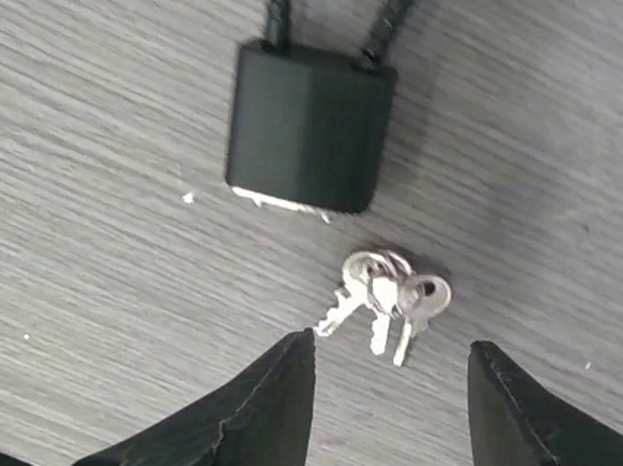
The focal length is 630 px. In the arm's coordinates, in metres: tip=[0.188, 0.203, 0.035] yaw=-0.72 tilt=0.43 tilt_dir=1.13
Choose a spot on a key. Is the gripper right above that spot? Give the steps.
Key: at (426, 294)
Spot straight below the gripper: (396, 301)
Error right in the image ≈ 0.008 m
Error up in the image ≈ 0.002 m
Image right, in the arm's axes = (cos(yaw), sin(yaw)) = (cos(-0.72), sin(-0.72)) = (0.752, -0.659)
Image up, in the arm's axes = (-sin(yaw), cos(yaw)) = (0.659, 0.752)
Move = error right * image right + error up * image up = 0.008 * (0.752, -0.659) + 0.002 * (0.659, 0.752) = (0.007, -0.004) m
Target = tip + move = (0.188, 0.203) + (0.007, -0.004) = (0.195, 0.199) m
Distance to move = sqrt(0.007^2 + (-0.004)^2) = 0.008 m
Lined up (within 0.02 m)? 0.008 < 0.02, so yes
